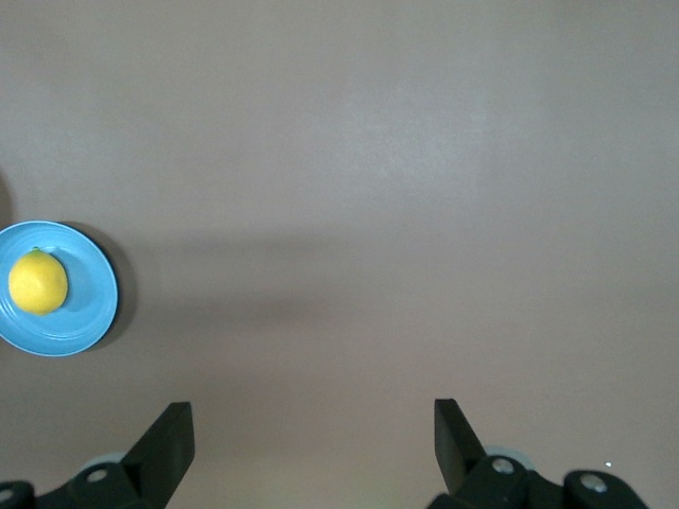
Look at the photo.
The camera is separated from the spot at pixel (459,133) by 56.6 centimeters.
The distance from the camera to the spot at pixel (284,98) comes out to 55.8 centimeters.
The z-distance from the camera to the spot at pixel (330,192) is 57.9 centimeters.
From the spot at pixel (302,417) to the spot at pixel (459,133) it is 48.0 centimeters.
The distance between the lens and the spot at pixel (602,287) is 60.2 centimeters.
